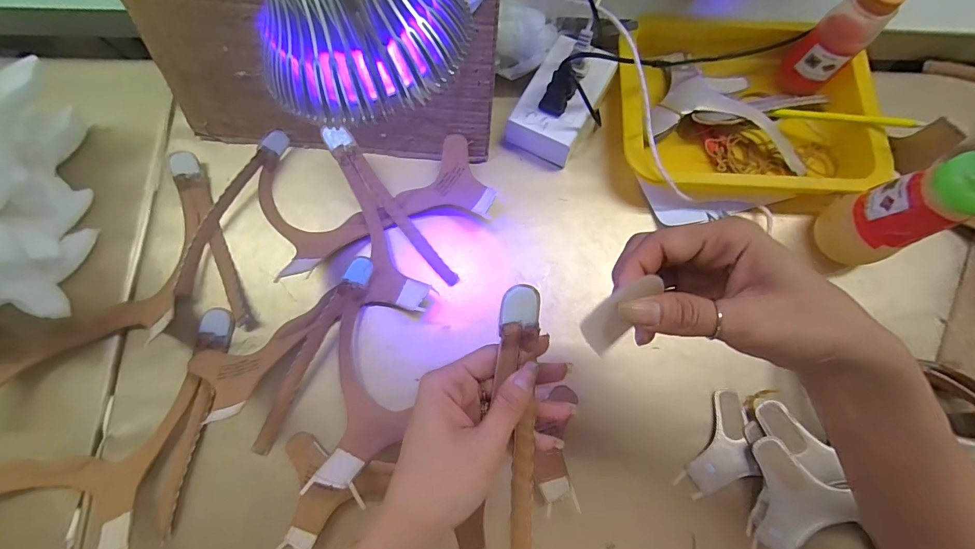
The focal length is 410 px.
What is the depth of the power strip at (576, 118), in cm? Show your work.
Opposite edges: (574, 39), (514, 146)
Actual size ≈ 12.7 cm
Size in the image = √((574 - 514)² + (146 - 39)²) = 123 px
Distance = focal length × actual size / size in the image = 410 × 12.7 / 123 = 42.3 cm
